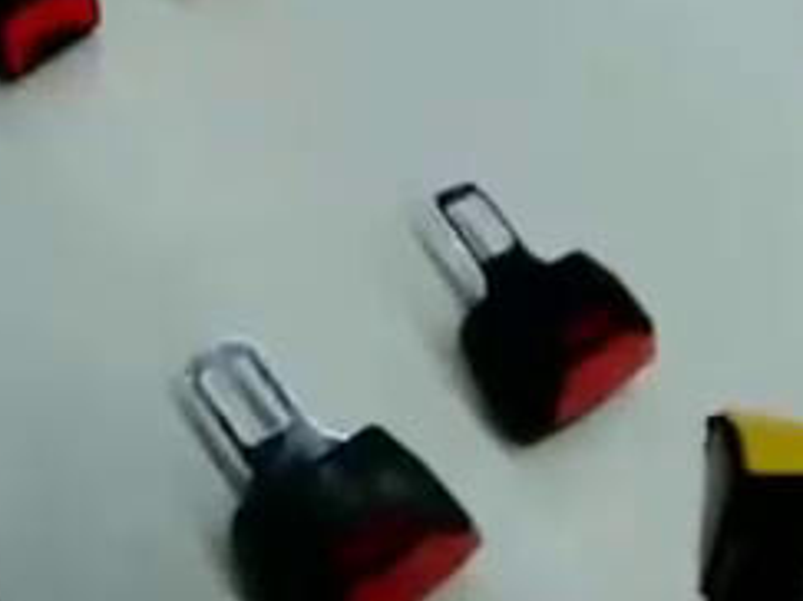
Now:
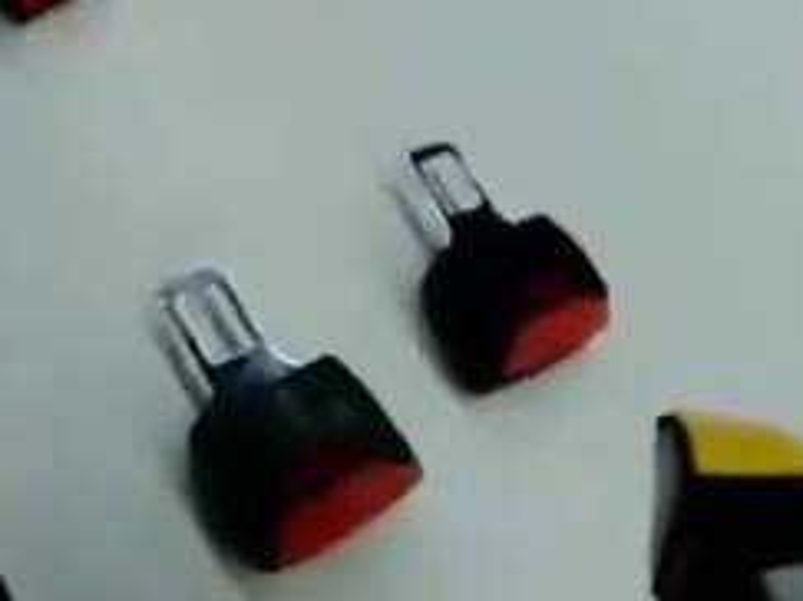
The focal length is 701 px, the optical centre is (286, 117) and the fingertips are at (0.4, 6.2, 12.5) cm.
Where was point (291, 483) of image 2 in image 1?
[344, 563]
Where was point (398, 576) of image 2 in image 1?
out of view
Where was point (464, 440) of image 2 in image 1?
[516, 494]
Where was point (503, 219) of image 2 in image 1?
[538, 259]
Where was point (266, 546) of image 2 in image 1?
out of view
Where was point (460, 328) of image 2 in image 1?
[504, 378]
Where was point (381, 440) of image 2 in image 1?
[436, 510]
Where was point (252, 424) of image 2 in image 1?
[298, 503]
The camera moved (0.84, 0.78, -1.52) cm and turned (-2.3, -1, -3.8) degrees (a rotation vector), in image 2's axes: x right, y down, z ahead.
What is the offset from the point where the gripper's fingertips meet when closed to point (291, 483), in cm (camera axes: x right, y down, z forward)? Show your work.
In image 1: (344, 563)
Lens distortion: too large to triangulate
Depth by eye ≈ 15.4 cm
Right of the camera ≈ 0.1 cm
Down from the camera ≈ 8.9 cm
Offset = (right, down, depth) - fingertips = (0.1, 8.9, 15.4) - (0.4, 6.2, 12.5) = (-0.3, 2.7, 2.9) cm
Between the fingers? no
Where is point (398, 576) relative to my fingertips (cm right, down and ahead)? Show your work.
In image 1: out of view, so can't triangulate
Depth by eye ≈ 16.5 cm
Right of the camera ≈ 3.1 cm
Down from the camera ≈ 12.9 cm
Offset = (right, down, depth) - fingertips = (3.1, 12.9, 16.5) - (0.4, 6.2, 12.5) = (2.7, 6.7, 4.0) cm
Between the fingers? no
